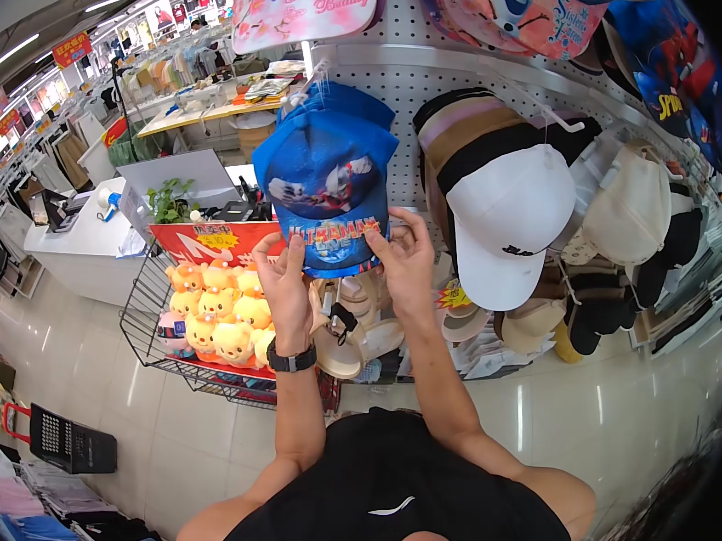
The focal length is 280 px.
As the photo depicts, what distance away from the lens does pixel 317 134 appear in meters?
0.252

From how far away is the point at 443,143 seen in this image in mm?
348

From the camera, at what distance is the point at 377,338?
56.6 cm

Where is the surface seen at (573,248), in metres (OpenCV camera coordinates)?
(0.378, -0.031, 0.393)

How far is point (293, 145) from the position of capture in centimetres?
25.4

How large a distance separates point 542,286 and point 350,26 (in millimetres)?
592

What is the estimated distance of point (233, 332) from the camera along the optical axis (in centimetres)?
73.4

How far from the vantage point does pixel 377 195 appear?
35.6cm

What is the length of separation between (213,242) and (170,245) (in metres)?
0.212

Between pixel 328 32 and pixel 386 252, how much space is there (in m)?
0.265

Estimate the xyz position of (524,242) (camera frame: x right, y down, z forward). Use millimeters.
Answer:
(190, -30, 287)

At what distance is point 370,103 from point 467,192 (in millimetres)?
259

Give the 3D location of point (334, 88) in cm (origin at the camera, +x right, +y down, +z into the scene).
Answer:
(-3.5, -27.8, 36.6)

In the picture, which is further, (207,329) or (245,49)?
(207,329)

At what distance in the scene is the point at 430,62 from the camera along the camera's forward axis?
327 millimetres

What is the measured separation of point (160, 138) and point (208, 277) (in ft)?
8.737

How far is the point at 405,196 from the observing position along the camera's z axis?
63.0 centimetres

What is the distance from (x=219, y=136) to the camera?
237.6cm

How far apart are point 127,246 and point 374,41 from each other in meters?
1.300
